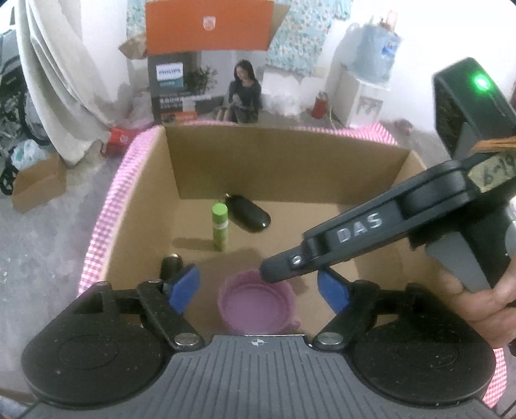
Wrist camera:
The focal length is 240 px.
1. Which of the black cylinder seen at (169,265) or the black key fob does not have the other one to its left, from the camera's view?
the black cylinder
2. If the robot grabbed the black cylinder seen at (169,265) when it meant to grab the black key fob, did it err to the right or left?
left
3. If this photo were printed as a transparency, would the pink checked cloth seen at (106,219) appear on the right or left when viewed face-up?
left
